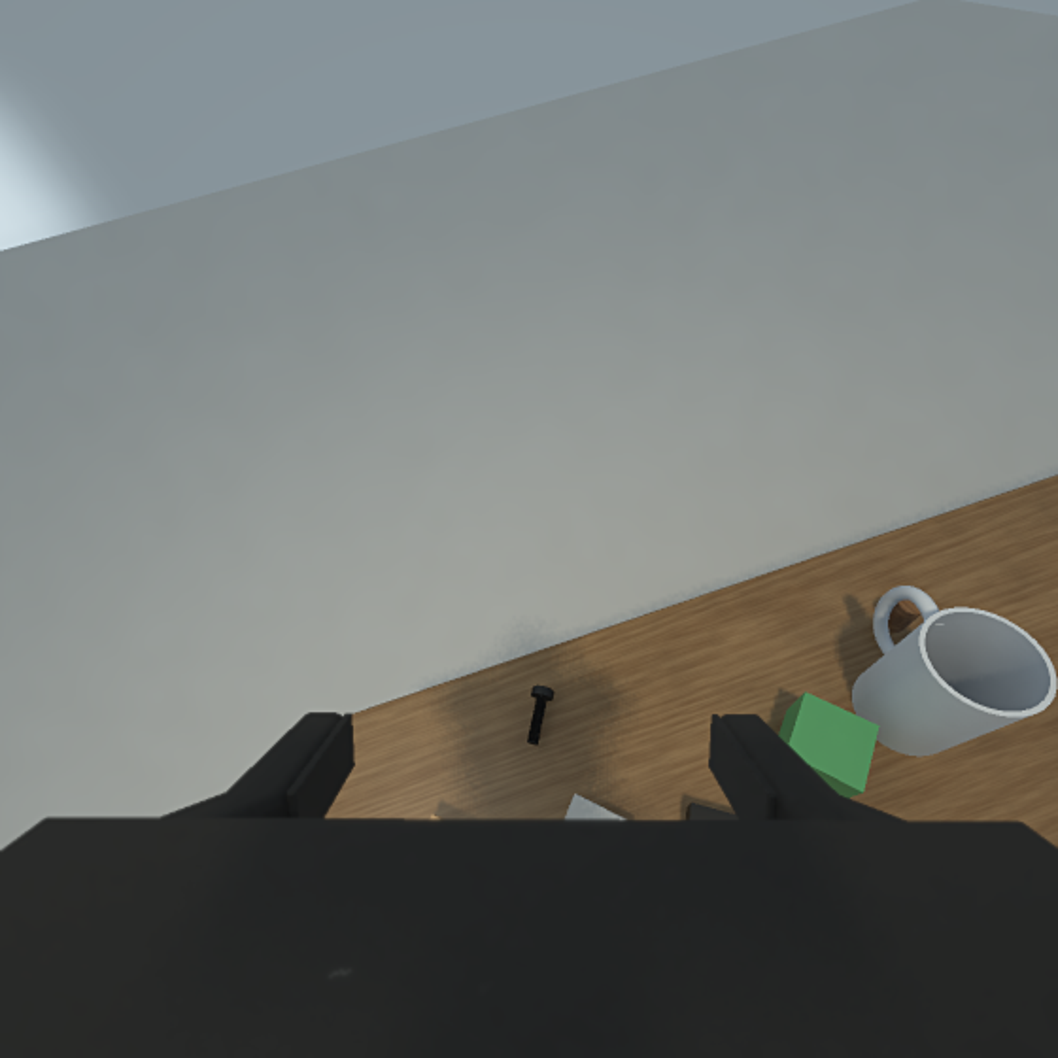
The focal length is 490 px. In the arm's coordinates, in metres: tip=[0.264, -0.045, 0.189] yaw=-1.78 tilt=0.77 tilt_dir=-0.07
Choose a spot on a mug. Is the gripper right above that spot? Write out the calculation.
Mug: at (964, 662)
Going straight down, the gripper lands at: (587, 835)
Gap right in the picture ≈ 0.272 m
Gap up in the picture ≈ 0.103 m
Picture right, in the arm's axes = (cos(yaw), sin(yaw)) = (cos(-1.78), sin(-1.78)) = (-0.208, -0.978)
Picture up, in the arm's axes = (-sin(yaw), cos(yaw)) = (0.978, -0.208)
Move = gap right × picture right + gap up × picture up = 0.272 × (-0.208, -0.978) + 0.103 × (0.978, -0.208) = (0.044, -0.287) m
Goal = tip + move = (0.264, -0.045) + (0.044, -0.287) = (0.308, -0.332) m
Distance to move = √(0.044² + (-0.287)²) = 0.290 m
Lined up (within 0.02 m)? 0.290 ≥ 0.02, so no
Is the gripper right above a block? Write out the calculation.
Block: at (832, 743)
Going straight down, the gripper lands at: (587, 835)
Gap right in the picture ≈ 0.169 m
Gap up in the picture ≈ 0.052 m
Picture right, in the arm's axes = (cos(yaw), sin(yaw)) = (cos(-1.78), sin(-1.78)) = (-0.208, -0.978)
Picture up, in the arm's axes = (-sin(yaw), cos(yaw)) = (0.978, -0.208)
Move = gap right × picture right + gap up × picture up = 0.169 × (-0.208, -0.978) + 0.052 × (0.978, -0.208) = (0.016, -0.176) m
Goal = tip + move = (0.264, -0.045) + (0.016, -0.176) = (0.280, -0.221) m
Distance to move = √(0.016² + (-0.176)²) = 0.177 m
Lined up (within 0.02 m)? 0.177 ≥ 0.02, so no
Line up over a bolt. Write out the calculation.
Bolt: at (539, 711)
Going straight down, the gripper lands at: (587, 835)
Gap right in the picture ≈ -0.034 m
Gap up in the picture ≈ 0.089 m
Picture right, in the arm's axes = (cos(yaw), sin(yaw)) = (cos(-1.78), sin(-1.78)) = (-0.208, -0.978)
Picture up, in the arm's axes = (-sin(yaw), cos(yaw)) = (0.978, -0.208)
Move = gap right × picture right + gap up × picture up = -0.034 × (-0.208, -0.978) + 0.089 × (0.978, -0.208) = (0.094, 0.015) m
Goal = tip + move = (0.264, -0.045) + (0.094, 0.015) = (0.358, -0.030) m
Distance to move = √(0.094² + 0.015²) = 0.095 m
Lined up to begin with (within 0.02 m)? 0.095 ≥ 0.02, so no
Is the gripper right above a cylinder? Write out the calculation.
Cylinder: at (902, 616)
Going straight down, the gripper lands at: (587, 835)
Gap right in the picture ≈ 0.261 m
Gap up in the picture ≈ 0.149 m
Picture right, in the arm's axes = (cos(yaw), sin(yaw)) = (cos(-1.78), sin(-1.78)) = (-0.208, -0.978)
Picture up, in the arm's axes = (-sin(yaw), cos(yaw)) = (0.978, -0.208)
Move = gap right × picture right + gap up × picture up = 0.261 × (-0.208, -0.978) + 0.149 × (0.978, -0.208) = (0.091, -0.286) m
Goal = tip + move = (0.264, -0.045) + (0.091, -0.286) = (0.355, -0.331) m
Distance to move = √(0.091² + (-0.286)²) = 0.300 m
Lined up (within 0.02 m)? 0.300 ≥ 0.02, so no
